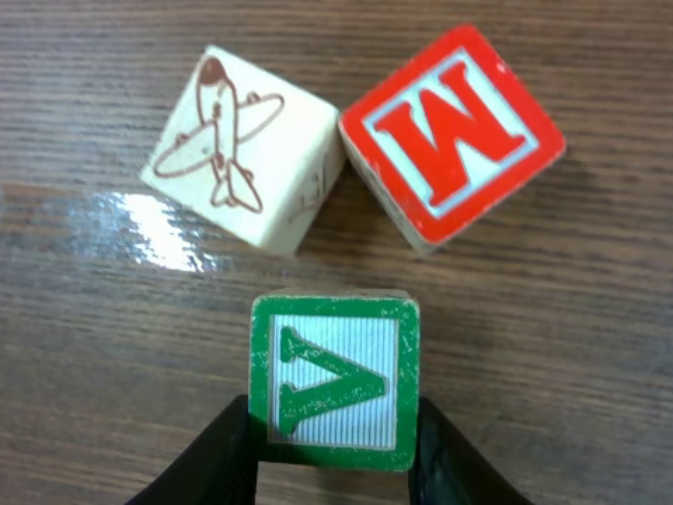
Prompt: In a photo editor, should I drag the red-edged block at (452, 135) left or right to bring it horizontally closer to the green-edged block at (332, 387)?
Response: Left.

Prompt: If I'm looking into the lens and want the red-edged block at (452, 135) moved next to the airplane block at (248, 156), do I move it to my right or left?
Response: Right.

